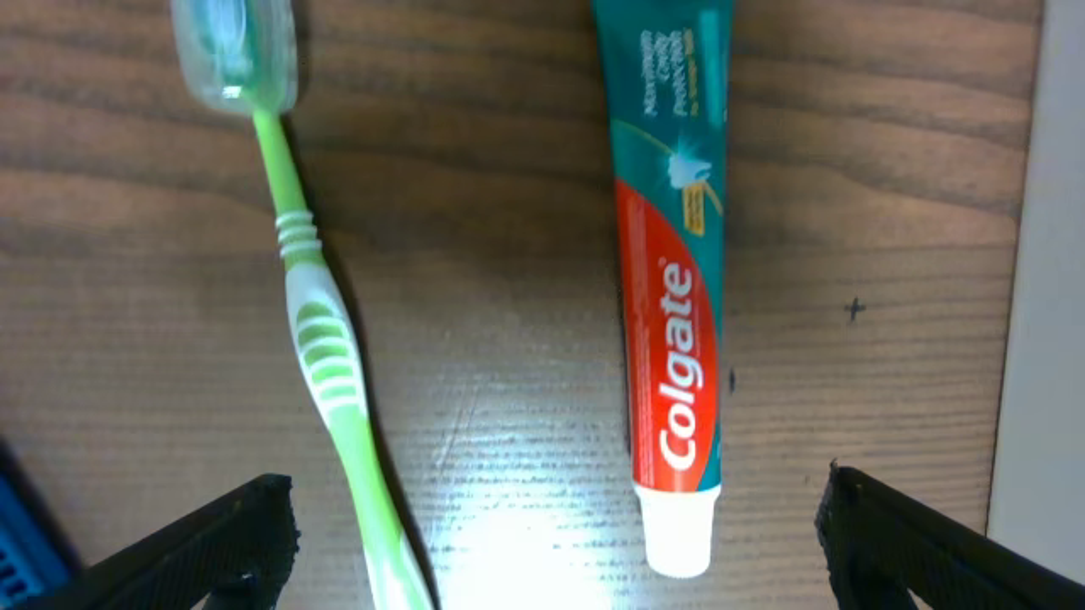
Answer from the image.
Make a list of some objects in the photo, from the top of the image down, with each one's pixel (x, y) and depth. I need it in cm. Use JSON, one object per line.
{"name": "green and white toothbrush", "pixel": [238, 56], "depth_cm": 10.8}
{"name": "red toothpaste tube", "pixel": [665, 61], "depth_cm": 12.2}

